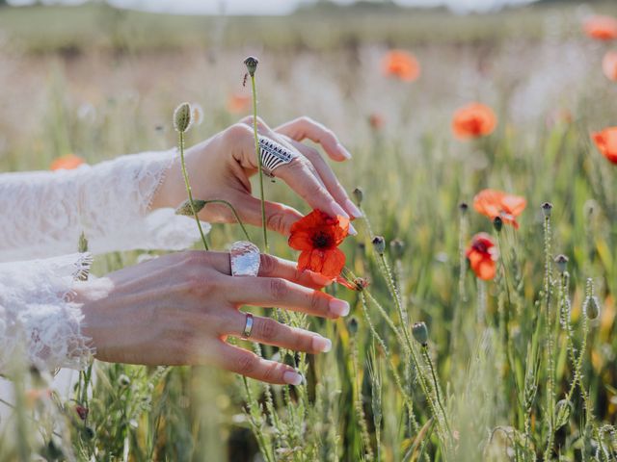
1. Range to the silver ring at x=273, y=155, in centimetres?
65
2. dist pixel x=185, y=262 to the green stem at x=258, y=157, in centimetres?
8
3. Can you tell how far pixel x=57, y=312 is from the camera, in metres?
0.61
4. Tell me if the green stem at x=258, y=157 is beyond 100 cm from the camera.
no
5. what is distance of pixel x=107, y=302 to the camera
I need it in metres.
0.61
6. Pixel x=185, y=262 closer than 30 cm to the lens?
no
